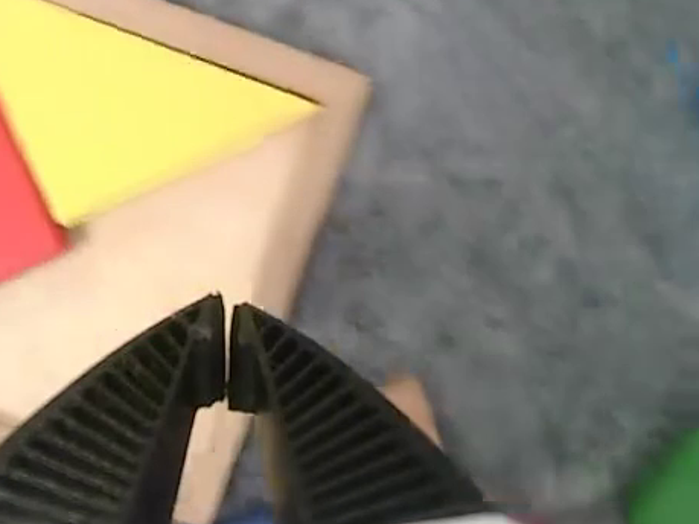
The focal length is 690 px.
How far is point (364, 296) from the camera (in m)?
0.181
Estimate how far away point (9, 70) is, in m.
0.164
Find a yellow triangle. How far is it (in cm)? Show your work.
Location: (111, 93)
Opposite edges: (61, 221), (131, 34)
Apparent size = √((131 − 61)² + (221 − 34)²) = 200 px
Physical size ≈ 4.8 cm
Depth = focal length × physical size / apparent size = 690 × 4.8 / 200 = 16.6 cm
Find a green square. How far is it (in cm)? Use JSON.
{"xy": [696, 498], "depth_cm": 18.0}
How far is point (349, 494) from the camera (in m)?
0.082
